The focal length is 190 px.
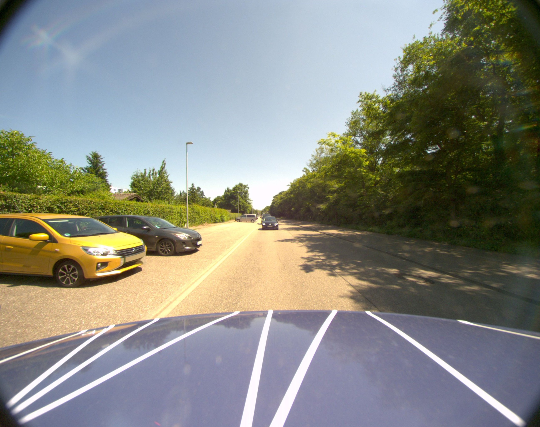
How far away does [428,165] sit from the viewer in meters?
11.0

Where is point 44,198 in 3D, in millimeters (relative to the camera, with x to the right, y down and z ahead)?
(-10051, -757, 8406)

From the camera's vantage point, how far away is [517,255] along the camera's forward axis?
6957mm

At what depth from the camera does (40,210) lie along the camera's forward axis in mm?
7368

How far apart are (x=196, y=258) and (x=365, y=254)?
25.3ft

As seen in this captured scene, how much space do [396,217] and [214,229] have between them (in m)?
17.1

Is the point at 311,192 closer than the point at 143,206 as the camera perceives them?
No

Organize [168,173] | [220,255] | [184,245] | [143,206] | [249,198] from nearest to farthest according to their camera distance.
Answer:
[184,245] → [220,255] → [143,206] → [168,173] → [249,198]

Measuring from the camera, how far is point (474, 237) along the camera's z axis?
31.3 feet

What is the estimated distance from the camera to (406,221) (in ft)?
48.6

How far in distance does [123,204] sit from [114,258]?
9.18 m

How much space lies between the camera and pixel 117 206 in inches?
436

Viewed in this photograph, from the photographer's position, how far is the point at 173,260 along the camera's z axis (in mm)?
7016

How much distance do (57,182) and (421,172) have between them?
66.8ft

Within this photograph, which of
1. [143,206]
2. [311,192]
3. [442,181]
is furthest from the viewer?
[311,192]

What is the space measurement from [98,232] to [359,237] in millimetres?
15449

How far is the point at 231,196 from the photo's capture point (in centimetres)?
7663

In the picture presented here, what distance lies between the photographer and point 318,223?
35.6 m

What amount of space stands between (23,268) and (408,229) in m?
18.9

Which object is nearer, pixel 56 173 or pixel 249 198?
pixel 56 173

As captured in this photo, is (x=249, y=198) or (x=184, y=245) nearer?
(x=184, y=245)

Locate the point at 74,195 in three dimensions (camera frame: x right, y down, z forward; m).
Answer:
(-10.94, -1.10, 10.55)

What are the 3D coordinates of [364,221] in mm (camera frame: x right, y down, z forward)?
(9344, 556, 19034)
